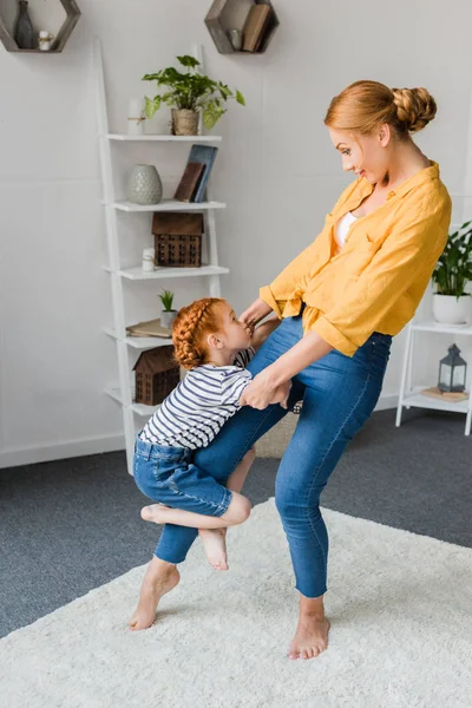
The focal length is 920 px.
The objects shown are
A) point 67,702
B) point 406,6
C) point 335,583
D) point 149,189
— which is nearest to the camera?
point 67,702

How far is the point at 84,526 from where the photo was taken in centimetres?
306

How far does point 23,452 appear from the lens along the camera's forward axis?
363 cm

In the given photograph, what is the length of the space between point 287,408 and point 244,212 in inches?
71.9

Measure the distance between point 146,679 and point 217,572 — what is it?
59 cm

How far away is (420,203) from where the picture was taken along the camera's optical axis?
6.61 feet

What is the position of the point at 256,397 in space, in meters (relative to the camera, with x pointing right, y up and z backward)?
(0.05, -0.10, -2.10)

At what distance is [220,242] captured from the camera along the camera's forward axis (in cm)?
392

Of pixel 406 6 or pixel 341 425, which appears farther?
pixel 406 6

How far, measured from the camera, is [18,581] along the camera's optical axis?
268 centimetres

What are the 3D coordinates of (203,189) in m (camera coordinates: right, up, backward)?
(-0.13, 0.65, -3.60)

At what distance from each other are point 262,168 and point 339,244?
5.89ft

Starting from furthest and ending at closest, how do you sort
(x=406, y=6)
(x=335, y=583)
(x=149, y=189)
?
(x=406, y=6), (x=149, y=189), (x=335, y=583)

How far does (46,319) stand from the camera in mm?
3604

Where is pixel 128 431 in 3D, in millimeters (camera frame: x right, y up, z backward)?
(-425, -304, -3609)

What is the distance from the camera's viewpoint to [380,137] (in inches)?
80.5

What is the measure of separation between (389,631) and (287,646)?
28 centimetres

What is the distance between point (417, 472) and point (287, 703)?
1671mm

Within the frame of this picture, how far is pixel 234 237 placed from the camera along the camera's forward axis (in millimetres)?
3945

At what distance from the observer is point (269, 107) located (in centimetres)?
389

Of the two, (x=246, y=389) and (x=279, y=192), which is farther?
(x=279, y=192)

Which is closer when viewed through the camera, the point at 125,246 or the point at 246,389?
the point at 246,389

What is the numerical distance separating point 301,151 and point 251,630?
2291 mm
